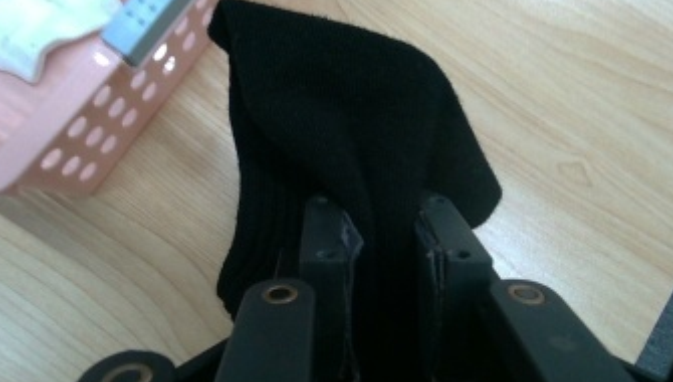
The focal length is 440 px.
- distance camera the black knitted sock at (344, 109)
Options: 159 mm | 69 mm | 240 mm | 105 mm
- 105 mm
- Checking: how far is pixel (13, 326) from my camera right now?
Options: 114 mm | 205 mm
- 205 mm
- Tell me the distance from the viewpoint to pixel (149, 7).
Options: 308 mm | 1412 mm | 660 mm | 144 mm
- 144 mm
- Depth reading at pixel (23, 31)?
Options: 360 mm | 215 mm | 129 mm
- 215 mm
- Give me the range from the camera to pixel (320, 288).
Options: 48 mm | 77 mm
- 77 mm
